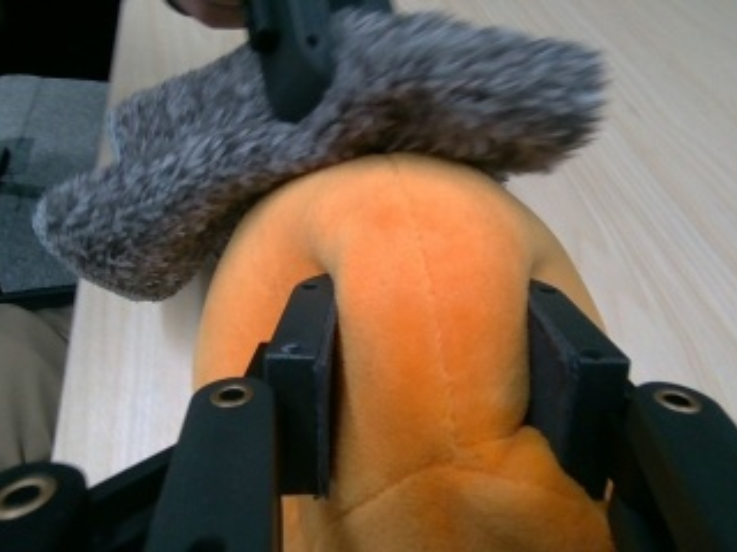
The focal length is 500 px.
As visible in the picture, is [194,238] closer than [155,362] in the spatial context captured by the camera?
Yes

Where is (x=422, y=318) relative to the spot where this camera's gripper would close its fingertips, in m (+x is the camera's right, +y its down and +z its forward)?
(-0.001, 0.000, -0.034)

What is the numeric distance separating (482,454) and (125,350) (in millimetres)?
182

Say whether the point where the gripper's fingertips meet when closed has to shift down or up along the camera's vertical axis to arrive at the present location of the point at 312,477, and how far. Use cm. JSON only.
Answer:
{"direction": "down", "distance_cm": 2.2}

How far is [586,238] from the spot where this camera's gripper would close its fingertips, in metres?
0.186

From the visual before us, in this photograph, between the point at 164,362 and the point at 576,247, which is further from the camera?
the point at 576,247

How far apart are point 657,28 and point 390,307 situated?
473 millimetres

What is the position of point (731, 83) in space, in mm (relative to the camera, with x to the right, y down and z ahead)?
(272, -145, 371)

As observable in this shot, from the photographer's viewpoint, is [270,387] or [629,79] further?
[629,79]

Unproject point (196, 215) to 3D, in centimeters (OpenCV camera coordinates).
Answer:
(-4.8, -1.7, 14.1)

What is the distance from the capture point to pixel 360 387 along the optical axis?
0.077 meters

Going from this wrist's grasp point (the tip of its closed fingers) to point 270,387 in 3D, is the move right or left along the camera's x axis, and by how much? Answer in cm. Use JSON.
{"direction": "left", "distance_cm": 2.3}

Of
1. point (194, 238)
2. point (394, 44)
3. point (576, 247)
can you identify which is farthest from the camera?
point (576, 247)

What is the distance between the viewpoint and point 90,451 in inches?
7.25

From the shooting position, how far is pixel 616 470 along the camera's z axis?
0.069m

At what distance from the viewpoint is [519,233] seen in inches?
3.74

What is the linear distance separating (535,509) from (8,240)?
4.325ft

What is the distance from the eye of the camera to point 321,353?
7.0 centimetres

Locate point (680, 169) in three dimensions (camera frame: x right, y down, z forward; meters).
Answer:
(0.192, -0.066, 0.304)

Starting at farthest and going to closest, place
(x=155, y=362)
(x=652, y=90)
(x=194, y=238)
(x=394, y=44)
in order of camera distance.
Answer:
1. (x=652, y=90)
2. (x=155, y=362)
3. (x=194, y=238)
4. (x=394, y=44)

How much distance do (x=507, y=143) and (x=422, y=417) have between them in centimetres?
6.2

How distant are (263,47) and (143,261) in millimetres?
75

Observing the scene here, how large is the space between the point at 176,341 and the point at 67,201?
0.083 meters

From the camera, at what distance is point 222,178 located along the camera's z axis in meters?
0.131

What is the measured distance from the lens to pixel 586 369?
6.9 cm

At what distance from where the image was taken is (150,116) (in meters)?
0.150

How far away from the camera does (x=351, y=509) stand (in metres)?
0.073
